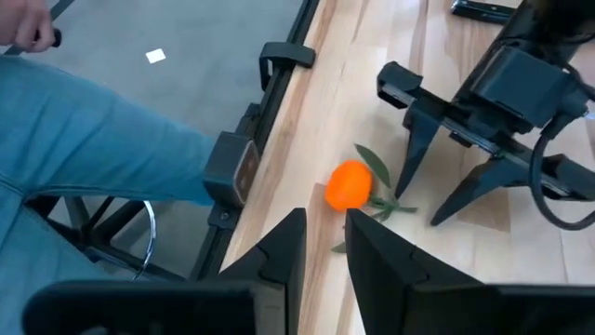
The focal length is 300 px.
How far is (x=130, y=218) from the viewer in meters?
0.95

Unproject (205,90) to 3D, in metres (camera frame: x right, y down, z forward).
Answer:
(-0.406, -0.350, 1.337)

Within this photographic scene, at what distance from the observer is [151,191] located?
554mm

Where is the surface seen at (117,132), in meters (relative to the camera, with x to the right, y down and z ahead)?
(-0.283, -0.058, 0.472)

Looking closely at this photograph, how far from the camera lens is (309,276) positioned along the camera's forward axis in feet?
0.77

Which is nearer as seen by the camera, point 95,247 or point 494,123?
point 494,123

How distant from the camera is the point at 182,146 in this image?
555 millimetres

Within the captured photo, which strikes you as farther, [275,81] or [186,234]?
[186,234]

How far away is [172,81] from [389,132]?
129.3 centimetres

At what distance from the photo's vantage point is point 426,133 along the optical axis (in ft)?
0.80

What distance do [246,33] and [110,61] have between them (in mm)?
658

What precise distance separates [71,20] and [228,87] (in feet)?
3.07

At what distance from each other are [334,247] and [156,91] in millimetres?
1325

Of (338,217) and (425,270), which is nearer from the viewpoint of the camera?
(425,270)

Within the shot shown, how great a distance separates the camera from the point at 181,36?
1.49 metres

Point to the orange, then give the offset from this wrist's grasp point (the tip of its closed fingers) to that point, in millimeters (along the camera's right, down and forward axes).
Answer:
[350,184], offset (31, -7, 129)

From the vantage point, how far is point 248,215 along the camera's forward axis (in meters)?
0.26

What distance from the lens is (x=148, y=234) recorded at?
3.302ft
